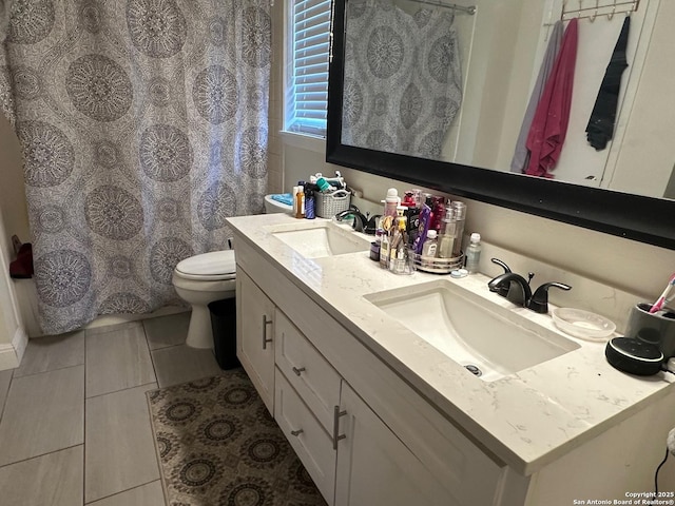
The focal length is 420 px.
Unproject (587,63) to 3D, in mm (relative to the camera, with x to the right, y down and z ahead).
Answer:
(556, -420, 938)

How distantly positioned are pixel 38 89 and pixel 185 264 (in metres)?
1.04

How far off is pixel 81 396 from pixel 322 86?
185 cm

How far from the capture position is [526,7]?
41.8 inches

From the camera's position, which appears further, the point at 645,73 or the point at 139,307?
the point at 139,307

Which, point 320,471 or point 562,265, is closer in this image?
point 562,265

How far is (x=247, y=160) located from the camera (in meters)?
2.58

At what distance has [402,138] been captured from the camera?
60.0 inches

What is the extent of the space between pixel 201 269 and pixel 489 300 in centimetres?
154

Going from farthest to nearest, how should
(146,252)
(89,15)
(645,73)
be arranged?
1. (146,252)
2. (89,15)
3. (645,73)

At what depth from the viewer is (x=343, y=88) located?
5.87 ft

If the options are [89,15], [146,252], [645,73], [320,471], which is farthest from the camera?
[146,252]

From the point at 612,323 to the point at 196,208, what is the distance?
7.09ft

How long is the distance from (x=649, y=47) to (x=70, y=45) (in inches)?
89.5

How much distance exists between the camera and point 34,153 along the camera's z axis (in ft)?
6.56

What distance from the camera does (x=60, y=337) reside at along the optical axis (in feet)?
7.72

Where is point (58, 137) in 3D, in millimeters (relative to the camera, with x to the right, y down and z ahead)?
(-1350, -559, 2045)

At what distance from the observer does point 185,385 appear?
202 centimetres

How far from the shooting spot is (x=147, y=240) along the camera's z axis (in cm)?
240

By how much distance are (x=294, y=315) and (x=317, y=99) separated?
1345mm

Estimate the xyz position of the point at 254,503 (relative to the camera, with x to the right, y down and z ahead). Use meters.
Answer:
(-0.28, 0.85, 1.43)

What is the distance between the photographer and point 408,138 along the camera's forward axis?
4.89 feet

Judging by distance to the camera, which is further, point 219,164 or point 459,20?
point 219,164
